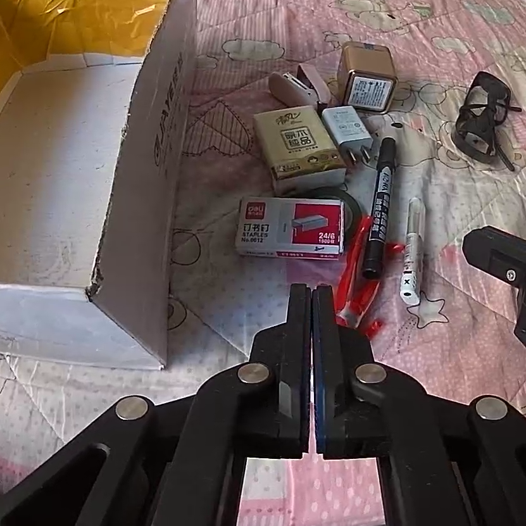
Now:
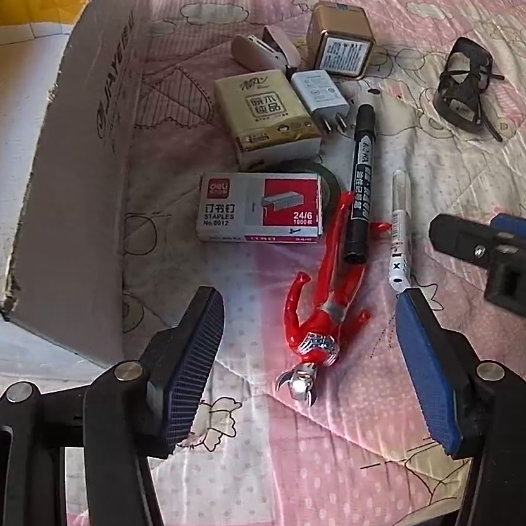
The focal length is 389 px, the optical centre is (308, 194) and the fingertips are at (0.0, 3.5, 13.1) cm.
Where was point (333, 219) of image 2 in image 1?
[354, 240]
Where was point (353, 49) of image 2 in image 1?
[378, 87]
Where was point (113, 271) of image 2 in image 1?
[162, 277]
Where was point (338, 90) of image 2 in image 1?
[364, 124]
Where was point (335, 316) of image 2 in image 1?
[350, 323]
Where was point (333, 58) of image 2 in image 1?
[360, 95]
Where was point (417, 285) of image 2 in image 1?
[426, 300]
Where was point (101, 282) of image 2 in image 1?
[153, 285]
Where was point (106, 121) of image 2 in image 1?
[161, 151]
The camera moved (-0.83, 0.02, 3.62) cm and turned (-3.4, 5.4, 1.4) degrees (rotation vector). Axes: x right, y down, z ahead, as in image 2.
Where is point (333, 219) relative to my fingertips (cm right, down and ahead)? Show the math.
In image 1: (354, 240)
Lens distortion: small
Without the rotation = (354, 240) rotated by (3.4, -5.4, -1.4) degrees = (318, 216)
Shift in x = 318 - 333 = -15 px
Pixels from centre = 318 - 308 = 10 px
Depth = (focal length * move right - pixels from centre * move ahead) / shift = (389 * (-0.83) - 10 * 3.62) / (-15) = (-322.87 - 36.2) / (-15) = -359.07 / (-15) = 23.9 cm
Right of the camera = (x - centre x) * depth / focal length = (333 - 308) * 23.9 / 389 = 1.5 cm
Down from the camera = (y - centre y) * depth / focal length = (219 - 194) * 23.9 / 389 = 1.5 cm
Offset = (right, down, depth) - fingertips = (1.5, 1.5, 23.9) - (0.0, 3.5, 13.1) = (1.5, -2.0, 10.8) cm
Is that point where the fingertips would close? no
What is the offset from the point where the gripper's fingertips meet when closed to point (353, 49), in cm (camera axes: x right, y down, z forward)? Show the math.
In image 1: (378, 87)
Lens distortion: small
Without the rotation = (378, 87) rotated by (3.4, -5.4, -1.4) degrees = (339, 62)
Shift in x = 339 - 353 = -14 px
Pixels from centre = 339 - 308 = 31 px
Depth = (focal length * move right - pixels from centre * move ahead) / shift = (389 * (-0.83) - 31 * 3.62) / (-14) = (-322.87 - 112.22) / (-14) = -435.09 / (-14) = 31.1 cm
Right of the camera: about 3.8 cm
Down from the camera: about -12.3 cm
Offset = (right, down, depth) - fingertips = (3.8, -12.3, 31.1) - (0.0, 3.5, 13.1) = (3.8, -15.8, 18.0) cm
Is that point where the fingertips would close? no
